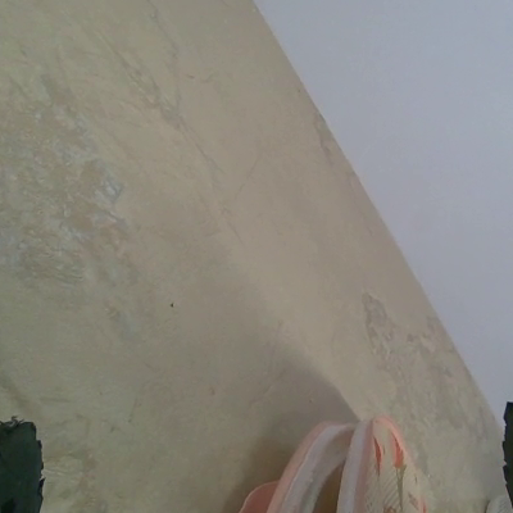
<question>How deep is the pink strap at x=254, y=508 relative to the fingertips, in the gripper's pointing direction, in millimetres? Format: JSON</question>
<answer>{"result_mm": 102}</answer>
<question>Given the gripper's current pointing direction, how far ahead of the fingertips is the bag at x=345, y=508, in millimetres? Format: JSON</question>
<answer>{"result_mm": 88}</answer>
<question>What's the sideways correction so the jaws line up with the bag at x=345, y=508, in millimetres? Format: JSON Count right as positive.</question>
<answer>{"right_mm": 37}</answer>
